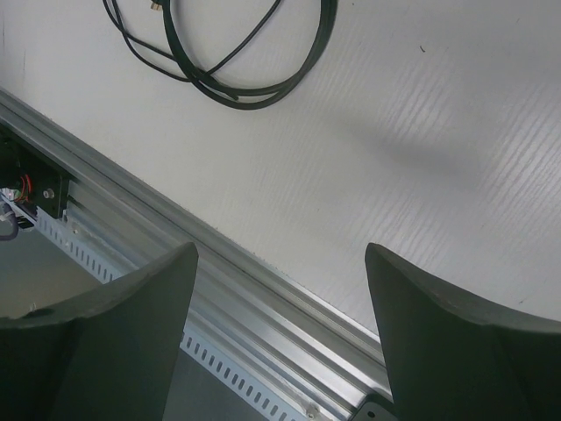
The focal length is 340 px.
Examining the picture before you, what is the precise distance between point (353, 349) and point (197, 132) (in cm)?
24.1

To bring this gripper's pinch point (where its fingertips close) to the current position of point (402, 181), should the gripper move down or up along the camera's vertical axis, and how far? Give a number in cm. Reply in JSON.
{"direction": "up", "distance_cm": 4.1}

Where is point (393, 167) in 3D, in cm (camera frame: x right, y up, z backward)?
(7.9, 3.4, -24.3)

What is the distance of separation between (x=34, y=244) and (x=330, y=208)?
46.6 cm

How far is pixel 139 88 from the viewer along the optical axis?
33.0cm

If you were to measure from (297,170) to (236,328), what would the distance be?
181 millimetres

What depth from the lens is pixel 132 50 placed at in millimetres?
315

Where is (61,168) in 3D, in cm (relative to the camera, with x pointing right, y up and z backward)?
(-26.9, 5.7, -41.5)

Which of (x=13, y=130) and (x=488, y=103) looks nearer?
(x=488, y=103)

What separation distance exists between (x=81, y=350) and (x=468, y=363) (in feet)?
0.253

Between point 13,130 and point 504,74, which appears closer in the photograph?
point 504,74

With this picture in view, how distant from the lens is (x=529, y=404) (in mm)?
56

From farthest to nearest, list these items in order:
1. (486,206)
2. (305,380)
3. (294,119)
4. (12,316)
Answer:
(12,316)
(305,380)
(294,119)
(486,206)

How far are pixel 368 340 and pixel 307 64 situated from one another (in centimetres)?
22.8

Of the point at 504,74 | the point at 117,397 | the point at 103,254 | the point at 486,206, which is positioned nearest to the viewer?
the point at 117,397

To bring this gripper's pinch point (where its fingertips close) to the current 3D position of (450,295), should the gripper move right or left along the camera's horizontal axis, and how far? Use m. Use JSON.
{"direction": "right", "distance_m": 0.046}

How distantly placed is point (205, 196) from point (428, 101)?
0.206 metres

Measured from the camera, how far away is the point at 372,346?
11.54 inches

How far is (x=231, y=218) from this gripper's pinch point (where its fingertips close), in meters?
0.177

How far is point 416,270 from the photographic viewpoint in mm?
111

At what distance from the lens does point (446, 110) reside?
0.219m

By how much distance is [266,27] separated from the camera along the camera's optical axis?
0.844 ft

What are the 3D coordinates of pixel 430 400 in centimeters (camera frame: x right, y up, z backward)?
(3.8, -4.7, -8.6)

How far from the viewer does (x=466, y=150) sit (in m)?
0.220

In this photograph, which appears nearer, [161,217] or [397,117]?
[397,117]

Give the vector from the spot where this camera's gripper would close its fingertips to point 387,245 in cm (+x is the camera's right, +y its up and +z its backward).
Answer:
(8.2, -0.5, -11.0)

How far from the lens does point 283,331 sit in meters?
0.327
